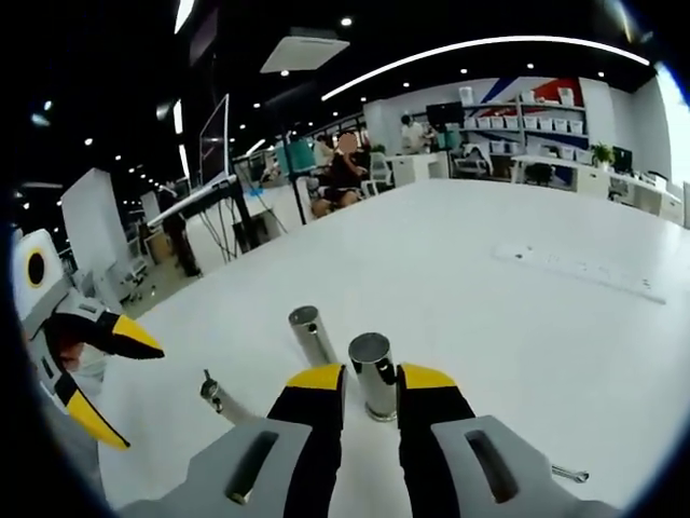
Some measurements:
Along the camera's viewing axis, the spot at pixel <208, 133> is fifty-three centimetres out.
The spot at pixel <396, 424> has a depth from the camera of twelve centimetres.
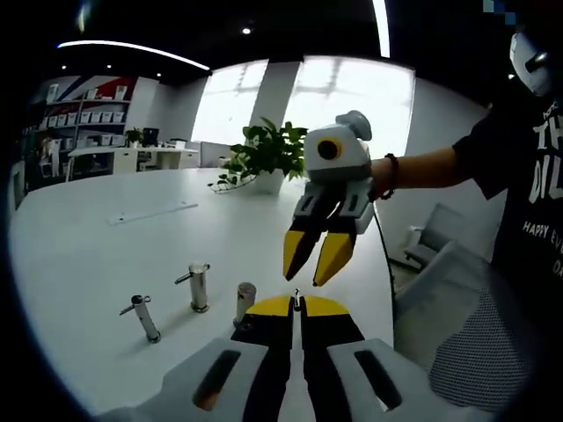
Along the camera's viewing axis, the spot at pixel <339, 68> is two hundred eleven centimetres out.
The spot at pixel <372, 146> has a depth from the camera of two hundred seventeen centimetres.
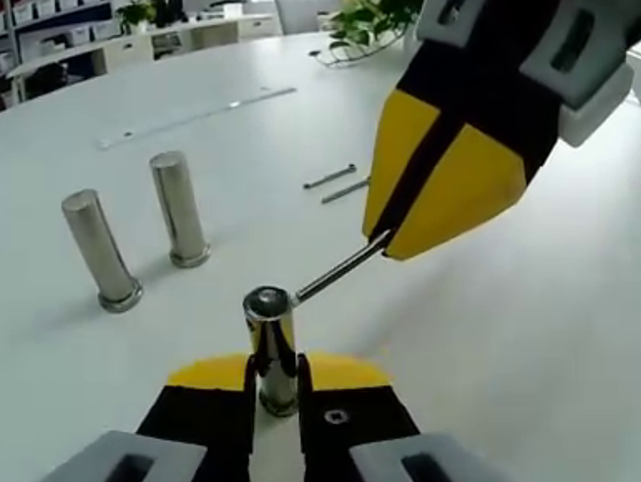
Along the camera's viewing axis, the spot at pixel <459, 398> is thirteen centimetres out.
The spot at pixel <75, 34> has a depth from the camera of three hundred thirty-two centimetres.
